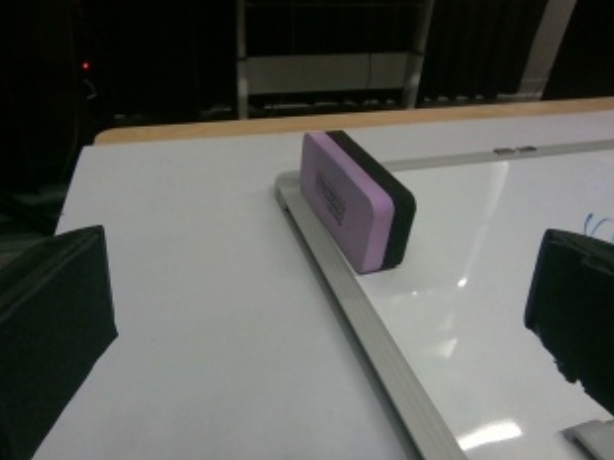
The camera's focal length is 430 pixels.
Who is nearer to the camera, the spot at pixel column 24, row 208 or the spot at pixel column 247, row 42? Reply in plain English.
In the depth comparison of the spot at pixel column 24, row 208 and the spot at pixel column 247, row 42, the closer one is the spot at pixel column 24, row 208.
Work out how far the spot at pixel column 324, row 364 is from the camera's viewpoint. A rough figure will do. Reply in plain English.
The depth of the spot at pixel column 324, row 364 is 0.2 meters.
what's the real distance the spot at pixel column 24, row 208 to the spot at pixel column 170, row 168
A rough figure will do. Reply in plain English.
The actual distance between the spot at pixel column 24, row 208 and the spot at pixel column 170, row 168 is close to 1.1 meters.
